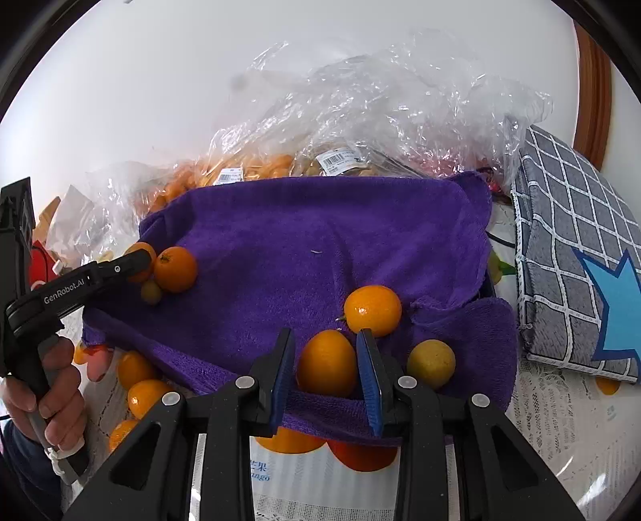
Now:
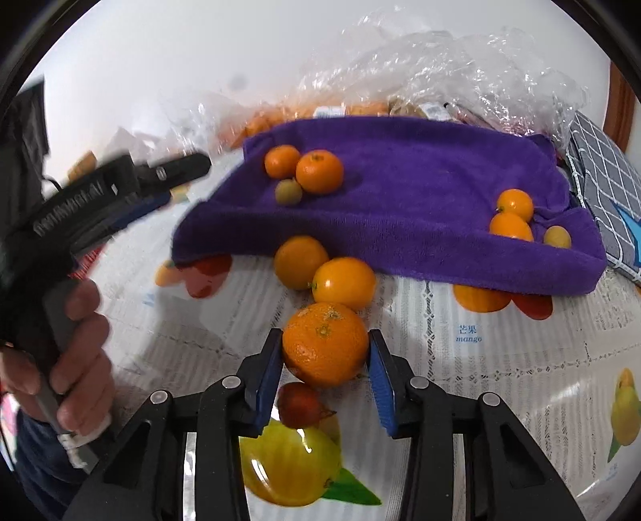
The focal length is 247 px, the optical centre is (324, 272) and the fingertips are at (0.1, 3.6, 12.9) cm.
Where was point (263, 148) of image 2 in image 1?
[150, 232]
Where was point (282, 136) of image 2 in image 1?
[175, 212]
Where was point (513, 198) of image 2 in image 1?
[367, 303]
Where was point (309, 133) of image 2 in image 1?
[200, 206]
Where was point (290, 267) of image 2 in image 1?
[123, 379]
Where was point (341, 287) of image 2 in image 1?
[141, 407]
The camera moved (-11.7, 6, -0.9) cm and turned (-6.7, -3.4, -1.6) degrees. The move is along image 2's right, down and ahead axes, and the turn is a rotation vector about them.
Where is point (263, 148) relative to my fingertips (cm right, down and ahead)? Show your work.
Match in image 1: (150, 232)
Lens distortion: too large to triangulate
Estimated depth ~ 24.6 cm
Right of the camera ~ -6.8 cm
Down from the camera ~ -13.9 cm
Offset = (right, down, depth) - fingertips = (-6.8, -13.9, 24.6) - (0.1, 3.6, 12.9) = (-6.9, -17.5, 11.7) cm
Would the fingertips close on that exact spot? no
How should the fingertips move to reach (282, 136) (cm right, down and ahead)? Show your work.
Match in image 1: (175, 212)
Lens distortion: too large to triangulate
Estimated depth ~ 26.2 cm
Right of the camera ~ -5.1 cm
Down from the camera ~ -16.3 cm
Offset = (right, down, depth) - fingertips = (-5.1, -16.3, 26.2) - (0.1, 3.6, 12.9) = (-5.2, -19.9, 13.3) cm
Would the fingertips close on that exact spot? no
